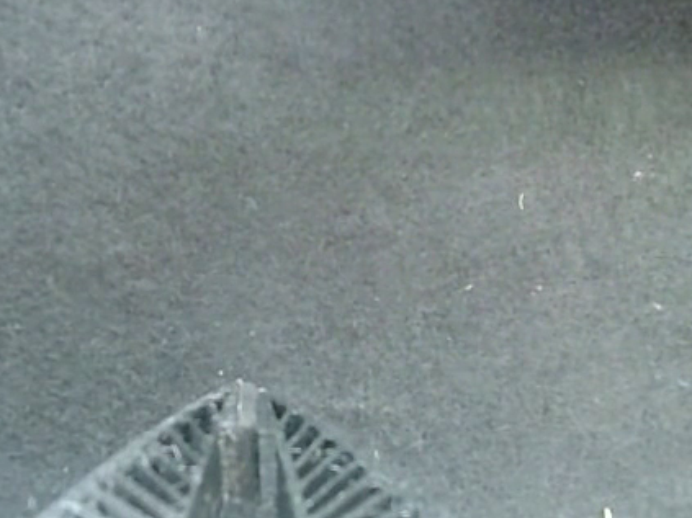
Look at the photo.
**In this image, which is closer: pixel (46, 53) or pixel (301, 492)?**
Pixel (301, 492)

**Find the distance between pixel (241, 303) and the camera. Report lengths in inches.**
Approx. 5.4 inches

**What distance is there between pixel (170, 339) and pixel (301, 492), in inches?**
Approx. 2.0 inches

**please estimate depth for pixel (66, 131)
Report lengths in inches.**
Approx. 5.6 inches

**camera to pixel (509, 136) distance pls
Report lengths in inches.**
Approx. 5.7 inches

**Any idea how far pixel (46, 53) is from pixel (509, 136), in inches?**
Approx. 3.6 inches

**Is the separation between pixel (170, 339) and the camera under 10 inches?**
Yes

**How much distance lies between pixel (90, 41) and pixel (66, 131), point to point, in inches?**
Approx. 0.7 inches

